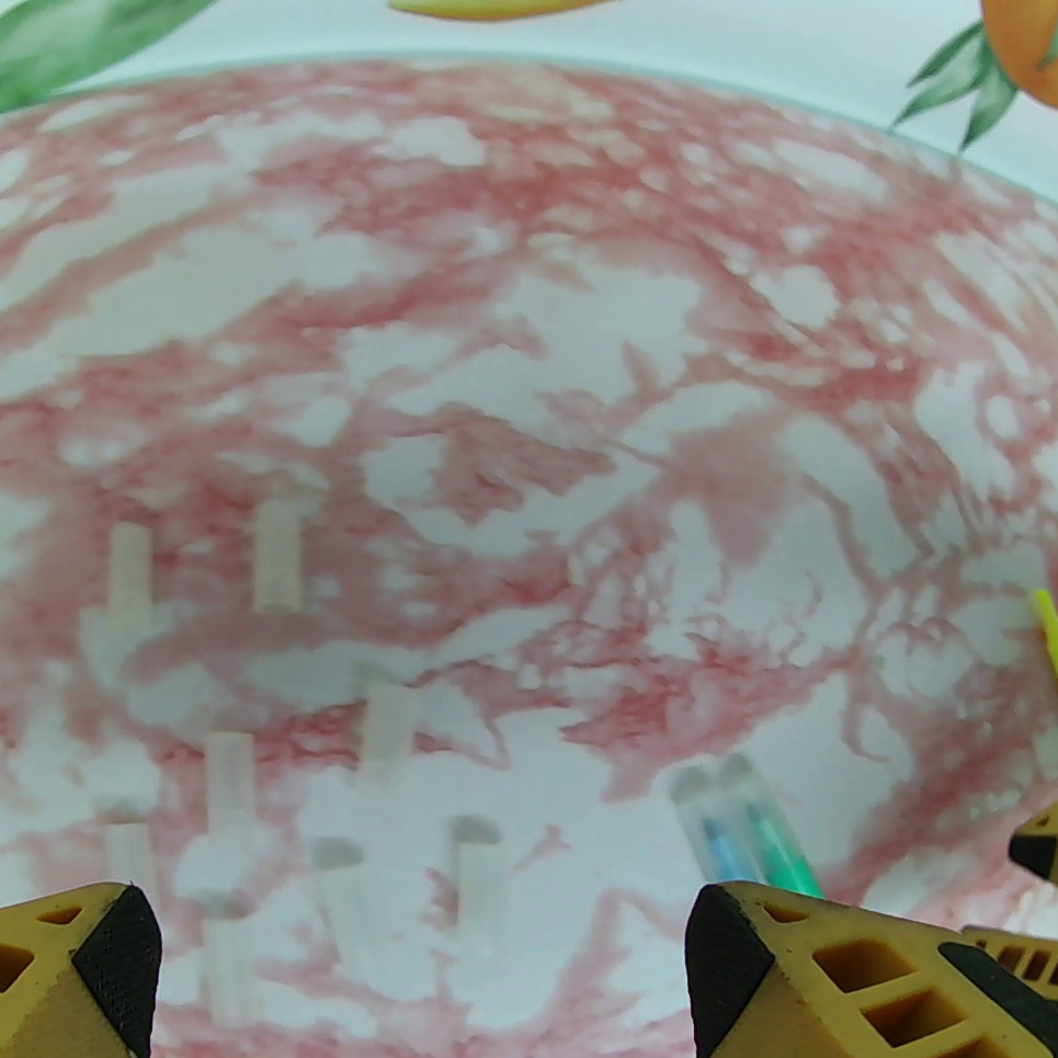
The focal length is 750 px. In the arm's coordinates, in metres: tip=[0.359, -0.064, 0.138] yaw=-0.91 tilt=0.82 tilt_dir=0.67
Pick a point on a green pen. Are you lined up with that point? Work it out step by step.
Green pen: at (775, 848)
Spot straight below the gripper: (382, 860)
Gap right in the image ≈ 0.136 m
Gap up in the image ≈ -0.007 m
Image right, in the arm's axes = (cos(yaw), sin(yaw)) = (cos(-0.91), sin(-0.91)) = (0.614, -0.790)
Image up, in the arm's axes = (-sin(yaw), cos(yaw)) = (0.790, 0.614)
Move = gap right × image right + gap up × image up = 0.136 × (0.614, -0.790) + (-0.007) × (0.790, 0.614) = (0.078, -0.112) m
Target = tip + move = (0.359, -0.064) + (0.078, -0.112) = (0.437, -0.176) m
Length of the move = √(0.078² + (-0.112)²) = 0.136 m
Lined up (within 0.02 m)? 0.136 ≥ 0.02, so no
